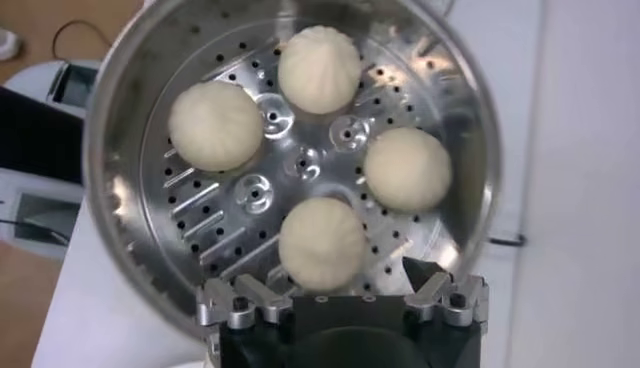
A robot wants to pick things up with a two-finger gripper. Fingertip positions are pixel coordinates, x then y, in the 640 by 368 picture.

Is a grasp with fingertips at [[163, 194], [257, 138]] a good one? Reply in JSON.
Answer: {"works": false, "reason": "finger_hits_object"}

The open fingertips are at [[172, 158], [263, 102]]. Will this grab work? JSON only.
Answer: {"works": true}

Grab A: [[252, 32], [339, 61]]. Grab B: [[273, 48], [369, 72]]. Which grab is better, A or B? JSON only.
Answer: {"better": "B", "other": "finger_hits_object"}

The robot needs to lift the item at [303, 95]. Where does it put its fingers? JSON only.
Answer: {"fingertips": [[268, 65], [366, 89]]}

